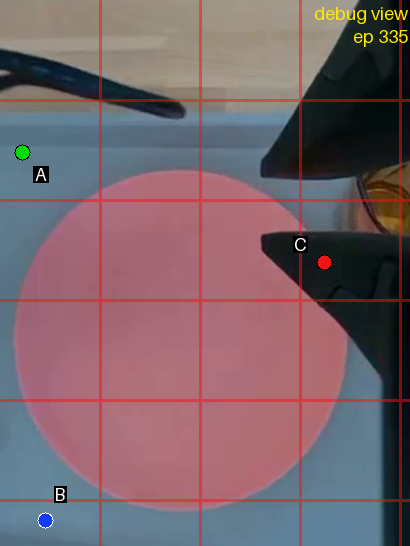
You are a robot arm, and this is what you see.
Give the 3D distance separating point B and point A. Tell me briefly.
They're about 29.5 centimeters apart.
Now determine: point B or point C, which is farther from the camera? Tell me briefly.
Point B is further away.
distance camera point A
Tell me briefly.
Maybe 38.7 centimeters.
